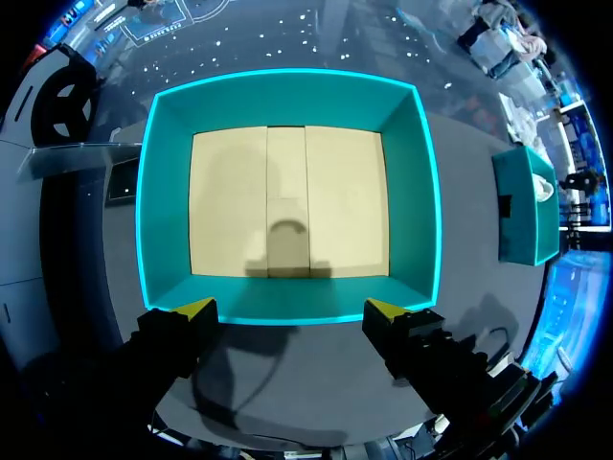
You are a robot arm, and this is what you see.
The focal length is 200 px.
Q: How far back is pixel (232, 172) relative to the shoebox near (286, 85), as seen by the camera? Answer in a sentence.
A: Taking the shoebox near (286, 85) as the reference, pixel (232, 172) is farther away by 0.106 m.
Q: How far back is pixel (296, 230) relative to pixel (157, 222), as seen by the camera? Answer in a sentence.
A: Taking pixel (157, 222) as the reference, pixel (296, 230) is farther away by 0.100 m.
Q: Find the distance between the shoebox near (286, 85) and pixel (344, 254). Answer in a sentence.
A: As the crow flies, the shoebox near (286, 85) to pixel (344, 254) is 0.275 m.
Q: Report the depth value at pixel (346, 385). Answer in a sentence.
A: Pixel (346, 385) is at a depth of 0.345 m.
